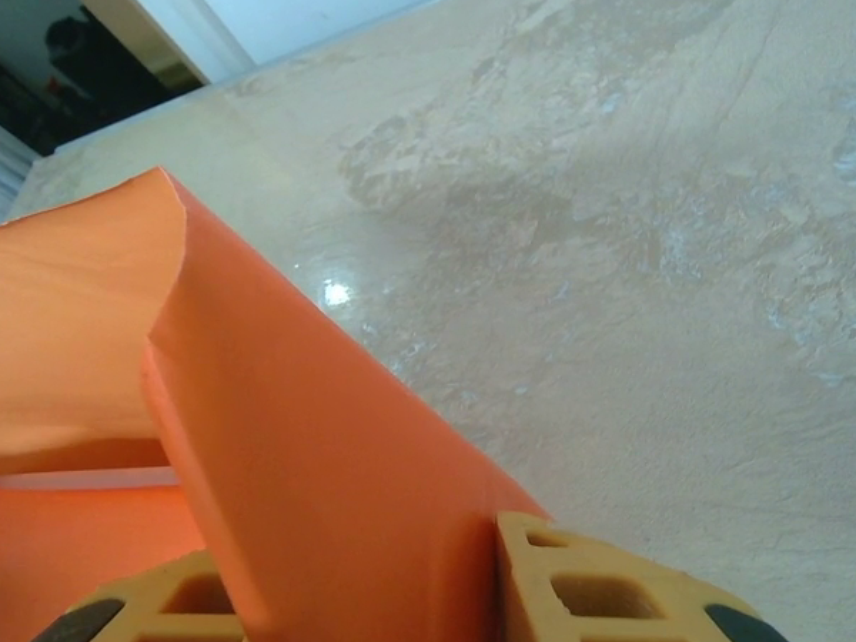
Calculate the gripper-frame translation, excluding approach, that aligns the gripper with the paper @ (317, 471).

Left: 1.2 cm, then up: 2.7 cm

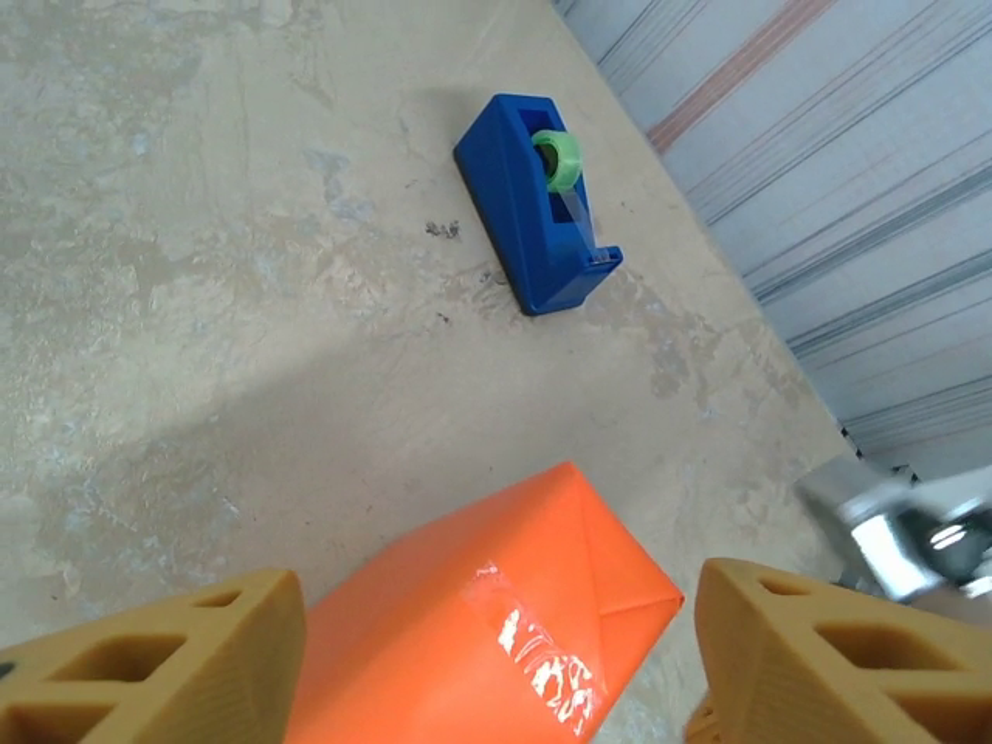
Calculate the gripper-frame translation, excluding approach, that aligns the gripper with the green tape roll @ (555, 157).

Right: 4.3 cm, then up: 1.8 cm

